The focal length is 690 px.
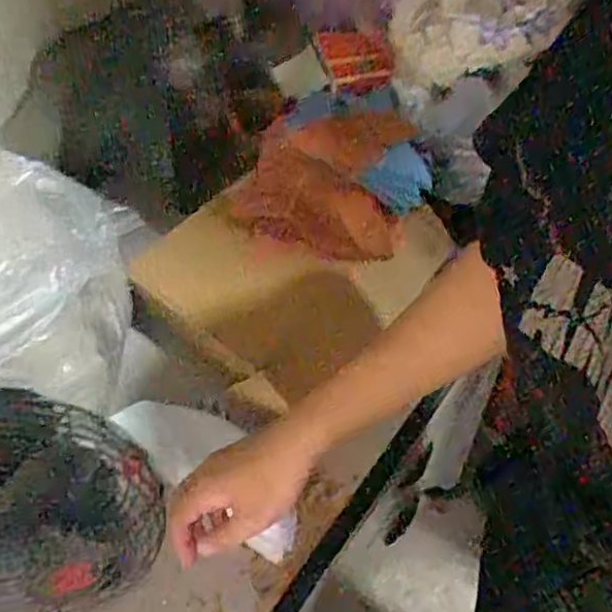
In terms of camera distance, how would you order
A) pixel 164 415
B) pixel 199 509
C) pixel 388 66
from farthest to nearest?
pixel 388 66, pixel 164 415, pixel 199 509

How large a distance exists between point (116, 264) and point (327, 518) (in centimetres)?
34.4

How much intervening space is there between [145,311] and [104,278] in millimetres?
61

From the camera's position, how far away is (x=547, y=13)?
73.4cm

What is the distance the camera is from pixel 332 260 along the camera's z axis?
78.8cm

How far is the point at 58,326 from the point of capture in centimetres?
65.3

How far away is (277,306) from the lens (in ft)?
2.60

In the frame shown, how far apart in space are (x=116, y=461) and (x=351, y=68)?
0.59m

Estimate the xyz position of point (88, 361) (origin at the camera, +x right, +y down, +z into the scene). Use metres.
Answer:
(-0.207, 0.053, 0.667)

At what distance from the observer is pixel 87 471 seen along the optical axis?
1.618ft

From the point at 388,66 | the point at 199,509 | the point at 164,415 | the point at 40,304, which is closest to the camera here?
the point at 199,509

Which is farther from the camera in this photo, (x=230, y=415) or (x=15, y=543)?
(x=230, y=415)

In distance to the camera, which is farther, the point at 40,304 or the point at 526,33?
the point at 526,33

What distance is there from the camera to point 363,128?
78.0cm

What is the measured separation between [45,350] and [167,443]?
0.15 m

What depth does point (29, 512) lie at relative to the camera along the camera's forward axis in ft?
1.57

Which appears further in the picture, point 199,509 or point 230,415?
point 230,415

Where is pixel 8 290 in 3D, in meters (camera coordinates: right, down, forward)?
(-0.265, -0.014, 0.625)

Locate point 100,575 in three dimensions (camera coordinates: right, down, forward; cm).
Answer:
(-14.8, 19.4, 51.5)

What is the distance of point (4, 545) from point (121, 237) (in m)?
0.39

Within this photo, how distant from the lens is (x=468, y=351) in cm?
52.1

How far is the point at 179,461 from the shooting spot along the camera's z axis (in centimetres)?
68.3

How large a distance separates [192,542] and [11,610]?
13.1cm
